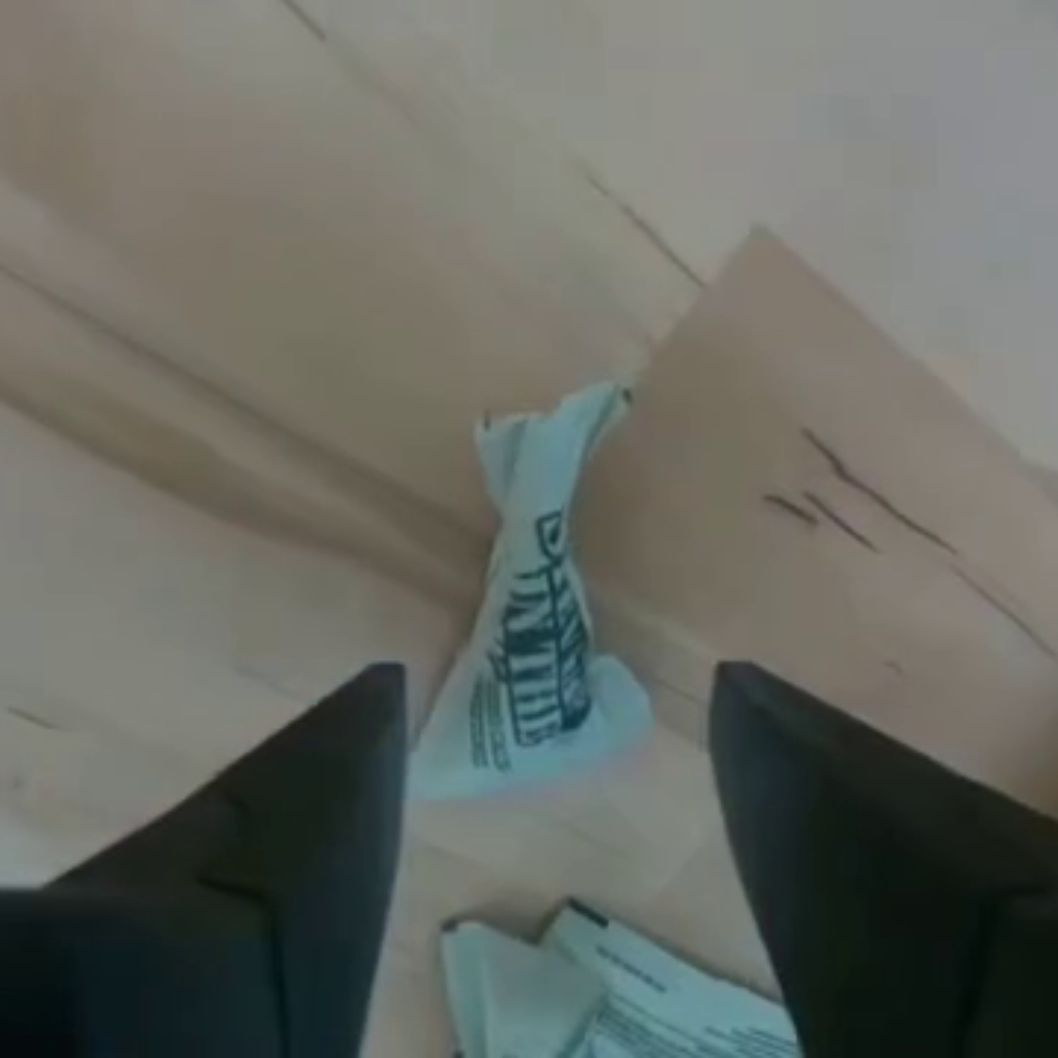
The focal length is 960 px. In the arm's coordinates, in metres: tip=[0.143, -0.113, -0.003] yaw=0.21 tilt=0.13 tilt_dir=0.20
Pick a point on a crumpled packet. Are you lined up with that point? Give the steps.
Crumpled packet: at (527, 630)
Spot straight below the gripper: (544, 651)
Error right in the image ≈ -0.002 m
Error up in the image ≈ 0.004 m
Image right, in the arm's axes = (cos(yaw), sin(yaw)) = (cos(0.21), sin(0.21)) = (0.978, 0.208)
Image up, in the arm's axes = (-sin(yaw), cos(yaw)) = (-0.208, 0.978)
Move = error right · image right + error up · image up = -0.002 · (0.978, 0.208) + 0.004 · (-0.208, 0.978) = (-0.003, 0.003) m
New position = tip + move = (0.143, -0.113) + (-0.003, 0.003) = (0.140, -0.110) m
Distance to move = √((-0.003)² + 0.003²) = 0.004 m
Lined up (within 0.02 m)? 0.004 < 0.02, so yes
